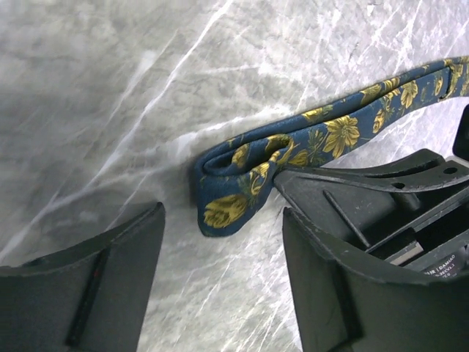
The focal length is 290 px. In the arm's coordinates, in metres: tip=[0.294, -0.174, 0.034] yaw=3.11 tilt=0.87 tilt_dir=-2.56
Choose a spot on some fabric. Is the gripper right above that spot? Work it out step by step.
Fabric: pixel (235, 171)
Spot straight below the gripper: (222, 211)
Offset right in the image ≈ 0.020 m
Offset up in the image ≈ 0.013 m
Image right, in the arm's axes = (cos(yaw), sin(yaw)) = (cos(3.11), sin(3.11)) = (-1.000, 0.032)
Image up, in the arm's axes = (-sin(yaw), cos(yaw)) = (-0.032, -1.000)
Move = offset right × image right + offset up × image up = 0.020 × (-1.000, 0.032) + 0.013 × (-0.032, -1.000) = (-0.020, -0.012) m
New position = tip + move = (0.294, -0.174) + (-0.020, -0.012) = (0.274, -0.186) m
Length of the move = √((-0.020)² + (-0.012)²) = 0.023 m
Lined up (within 0.02 m)? 0.023 ≥ 0.02, so no
